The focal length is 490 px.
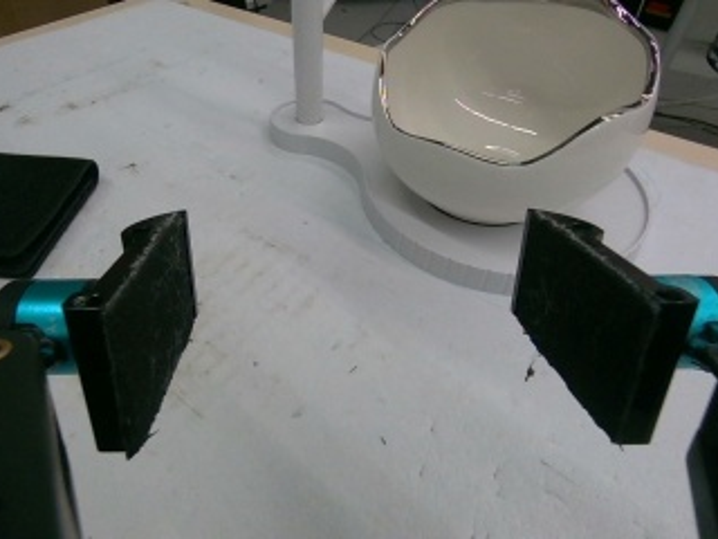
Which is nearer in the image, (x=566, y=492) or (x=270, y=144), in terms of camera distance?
(x=566, y=492)

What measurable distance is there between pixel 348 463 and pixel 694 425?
14.1 cm

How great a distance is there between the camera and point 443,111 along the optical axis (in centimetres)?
29.2

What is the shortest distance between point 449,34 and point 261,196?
0.475 ft

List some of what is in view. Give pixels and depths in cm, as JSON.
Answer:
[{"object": "white egg-shaped bowl", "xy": [514, 102], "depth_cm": 29.8}]

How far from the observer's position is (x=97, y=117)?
375mm

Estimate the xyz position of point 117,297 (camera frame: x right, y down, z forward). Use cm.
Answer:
(-3.8, 0.4, 7.4)

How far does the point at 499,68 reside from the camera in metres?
0.291

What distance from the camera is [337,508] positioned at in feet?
0.582

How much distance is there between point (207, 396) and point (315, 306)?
0.224 ft

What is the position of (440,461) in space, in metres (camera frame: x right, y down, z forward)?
(0.031, 0.074, 0.192)

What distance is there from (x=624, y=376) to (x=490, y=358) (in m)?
0.146

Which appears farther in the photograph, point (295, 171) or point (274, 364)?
point (295, 171)

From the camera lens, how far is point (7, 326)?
7.6 cm

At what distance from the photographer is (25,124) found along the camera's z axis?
1.196 feet

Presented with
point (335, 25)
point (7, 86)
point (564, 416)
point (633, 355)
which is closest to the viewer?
point (633, 355)

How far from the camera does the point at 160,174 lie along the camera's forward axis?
0.322 meters

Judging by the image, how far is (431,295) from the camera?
25.3cm
